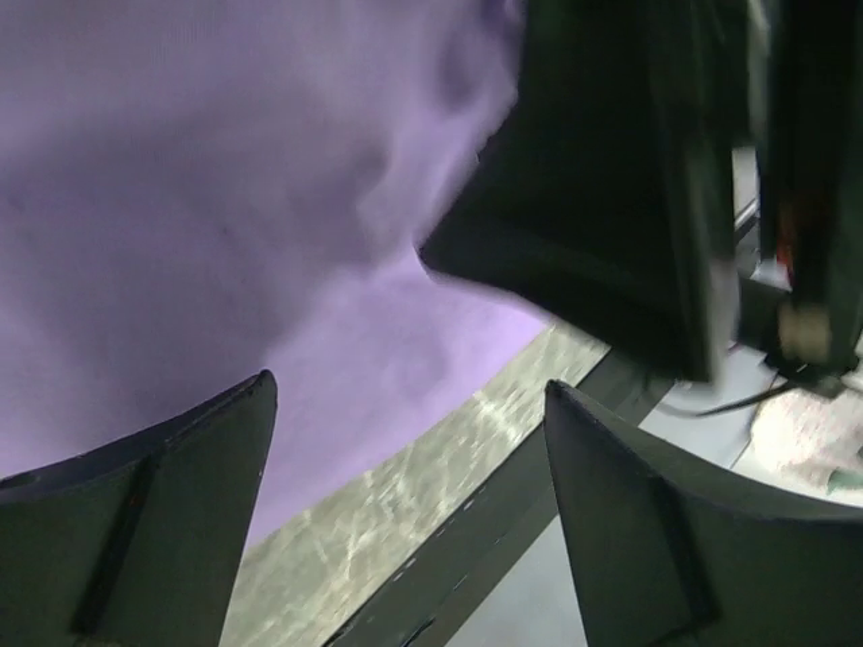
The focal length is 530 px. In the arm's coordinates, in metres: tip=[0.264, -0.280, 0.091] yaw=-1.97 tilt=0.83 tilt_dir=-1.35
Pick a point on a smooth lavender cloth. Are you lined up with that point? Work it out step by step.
Smooth lavender cloth: at (225, 171)
Going straight down, the gripper lands at: (317, 330)
Gap right in the image ≈ -0.024 m
Gap up in the image ≈ 0.056 m
Image right, in the arm's axes = (cos(yaw), sin(yaw)) = (cos(-1.97), sin(-1.97)) = (-0.389, -0.921)
Image up, in the arm's axes = (-sin(yaw), cos(yaw)) = (0.921, -0.389)
Move = gap right * image right + gap up * image up = -0.024 * (-0.389, -0.921) + 0.056 * (0.921, -0.389) = (0.061, 0.000) m
Target = tip + move = (0.264, -0.280) + (0.061, 0.000) = (0.325, -0.280) m
Length of the move = sqrt(0.061^2 + 0.000^2) = 0.061 m
Lined up (within 0.02 m)? 0.061 >= 0.02, so no
